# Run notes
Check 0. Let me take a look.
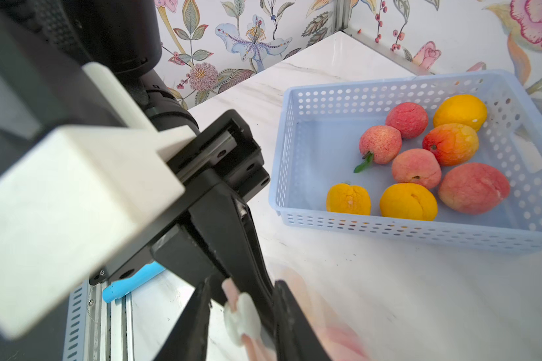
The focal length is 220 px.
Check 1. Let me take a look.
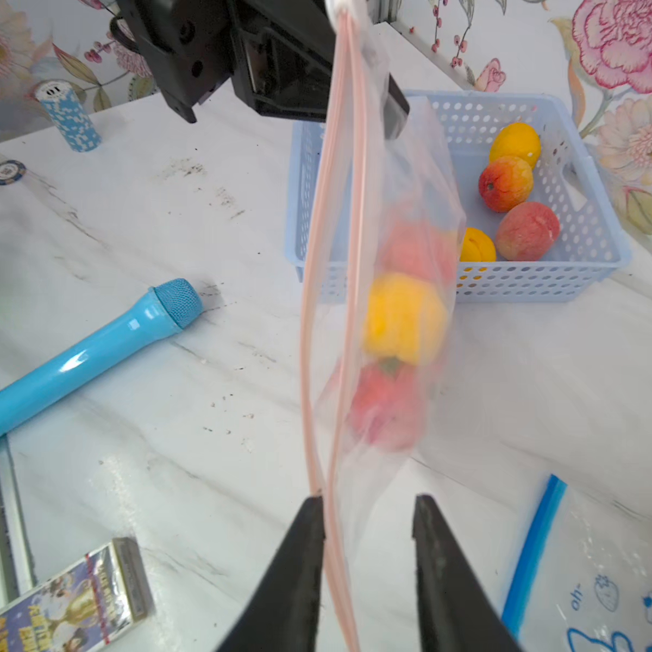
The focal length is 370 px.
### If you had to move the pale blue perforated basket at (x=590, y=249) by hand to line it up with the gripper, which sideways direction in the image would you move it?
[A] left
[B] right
[A] left

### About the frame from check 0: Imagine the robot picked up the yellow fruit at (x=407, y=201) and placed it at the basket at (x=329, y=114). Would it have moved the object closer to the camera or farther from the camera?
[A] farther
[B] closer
[A] farther

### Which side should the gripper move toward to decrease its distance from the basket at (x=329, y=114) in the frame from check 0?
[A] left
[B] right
[B] right

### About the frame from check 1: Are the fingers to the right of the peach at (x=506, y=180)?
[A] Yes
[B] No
[B] No

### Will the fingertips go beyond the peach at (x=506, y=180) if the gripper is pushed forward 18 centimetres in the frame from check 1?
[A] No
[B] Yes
[A] No

